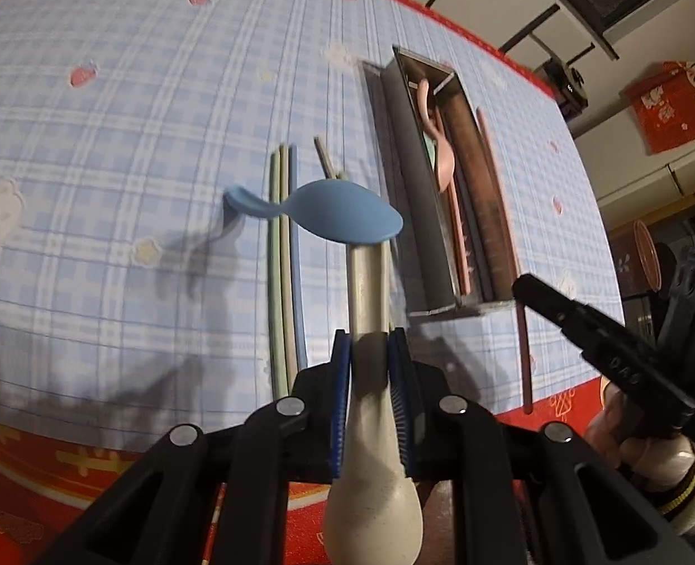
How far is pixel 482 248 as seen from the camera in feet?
1.077

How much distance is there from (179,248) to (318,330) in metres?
0.109

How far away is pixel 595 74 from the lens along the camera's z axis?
1.245m

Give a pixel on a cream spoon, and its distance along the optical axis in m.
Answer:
(371, 513), 0.101 m

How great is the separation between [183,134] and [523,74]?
2.308 ft

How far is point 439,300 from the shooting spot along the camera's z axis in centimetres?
26.7

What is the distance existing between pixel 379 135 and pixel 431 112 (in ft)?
0.334

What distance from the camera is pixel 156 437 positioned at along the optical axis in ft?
0.556

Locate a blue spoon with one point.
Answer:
(334, 217)

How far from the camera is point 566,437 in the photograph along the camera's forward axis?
61 millimetres

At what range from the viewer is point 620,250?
882 mm

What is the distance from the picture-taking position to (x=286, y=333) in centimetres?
22.4

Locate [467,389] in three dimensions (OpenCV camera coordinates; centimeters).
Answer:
(10.5, 9.7, 28.3)

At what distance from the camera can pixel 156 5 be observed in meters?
0.227

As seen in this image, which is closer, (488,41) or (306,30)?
(306,30)

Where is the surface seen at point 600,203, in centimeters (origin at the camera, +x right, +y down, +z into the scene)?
(139.8, -41.3, 149.0)

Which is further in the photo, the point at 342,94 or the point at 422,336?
the point at 342,94

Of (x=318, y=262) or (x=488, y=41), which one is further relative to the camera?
(x=488, y=41)

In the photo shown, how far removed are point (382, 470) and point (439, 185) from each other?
0.269m
